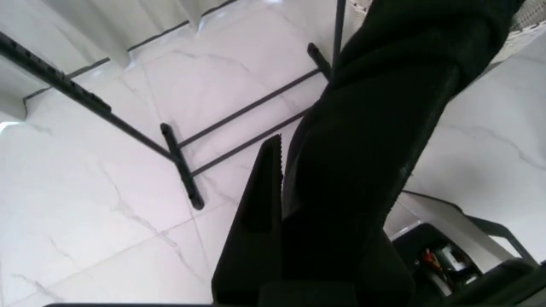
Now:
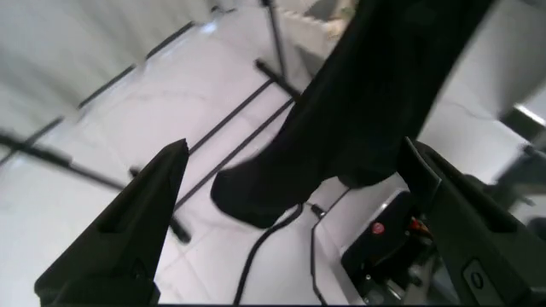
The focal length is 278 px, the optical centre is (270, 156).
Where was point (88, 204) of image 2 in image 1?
[117, 146]
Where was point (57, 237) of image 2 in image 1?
[85, 170]
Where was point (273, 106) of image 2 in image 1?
[313, 96]
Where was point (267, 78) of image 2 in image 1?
[315, 66]
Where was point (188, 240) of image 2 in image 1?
[200, 206]
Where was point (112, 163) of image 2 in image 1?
[147, 114]
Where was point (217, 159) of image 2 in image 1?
[249, 134]
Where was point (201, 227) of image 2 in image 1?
[216, 197]
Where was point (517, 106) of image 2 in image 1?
out of view
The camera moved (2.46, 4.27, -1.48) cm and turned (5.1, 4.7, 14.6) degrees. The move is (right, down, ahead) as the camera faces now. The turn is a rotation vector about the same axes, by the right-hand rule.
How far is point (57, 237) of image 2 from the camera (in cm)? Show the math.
Same point in image 1: (85, 170)
Lens distortion: small
Without the rotation = (85, 170) rotated by (-5.1, -4.7, -14.6) degrees = (61, 249)
Parallax in y = 249 − 237 = 12 px
Pixels from centre = 249 − 156 = 93 px
Depth = (focal length × move down − pixels from centre × move ahead) / parallax = (278 × 4.27 − 93 × (-1.48)) / 12 = (1187.06 − (-137.64)) / 12 = 1324.7 / 12 = 110.4 cm
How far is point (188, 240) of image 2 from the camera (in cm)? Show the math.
Same point in image 1: (200, 206)
Lens distortion: small
Without the rotation = (200, 206) rotated by (-5.1, -4.7, -14.6) degrees = (192, 253)
Parallax in y = 253 − 240 = 13 px
Pixels from centre = 253 − 156 = 97 px
Depth = (focal length × move down − pixels from centre × move ahead) / parallax = (278 × 4.27 − 97 × (-1.48)) / 13 = (1187.06 − (-143.56)) / 13 = 1330.62 / 13 = 102.4 cm
